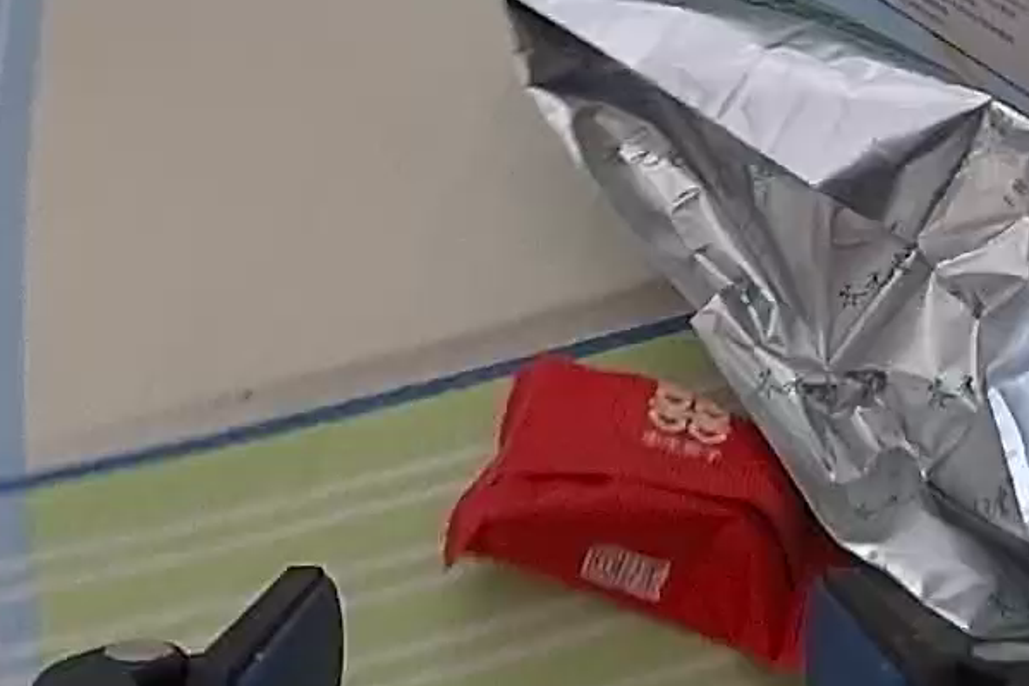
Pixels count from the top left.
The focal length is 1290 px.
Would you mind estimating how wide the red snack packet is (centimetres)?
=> 3.6 cm
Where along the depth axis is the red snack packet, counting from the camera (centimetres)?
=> 19.8 cm
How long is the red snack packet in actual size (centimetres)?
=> 5.6 cm
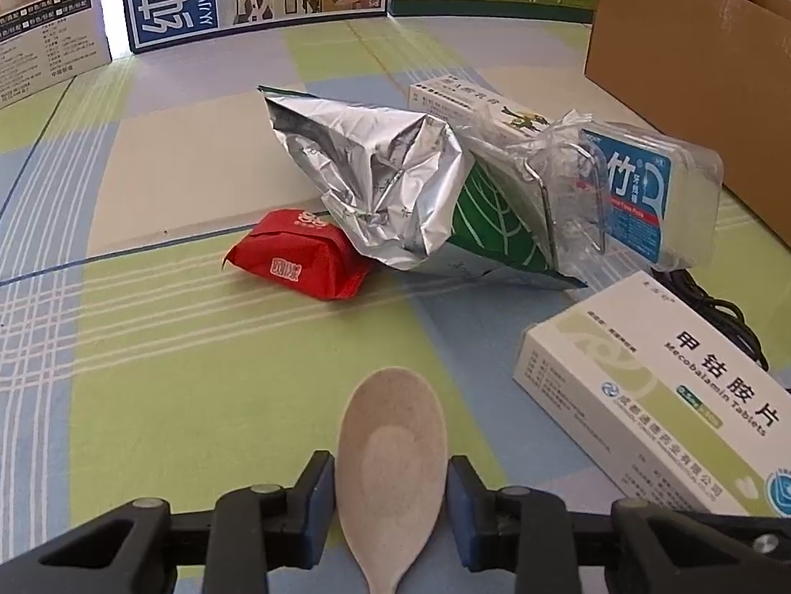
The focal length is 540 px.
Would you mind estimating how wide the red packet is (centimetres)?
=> 3.3 cm
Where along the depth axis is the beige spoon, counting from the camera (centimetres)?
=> 15.9 cm
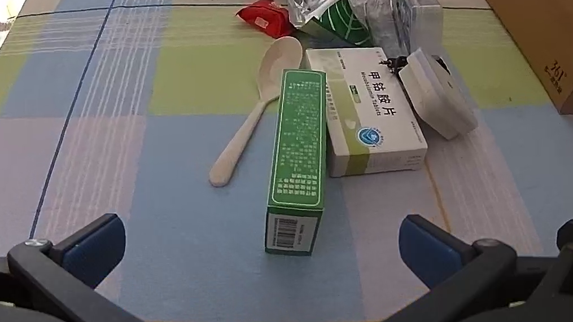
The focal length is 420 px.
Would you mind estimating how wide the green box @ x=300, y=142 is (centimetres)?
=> 3.0 cm
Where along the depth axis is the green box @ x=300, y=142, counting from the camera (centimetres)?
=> 24.6 cm
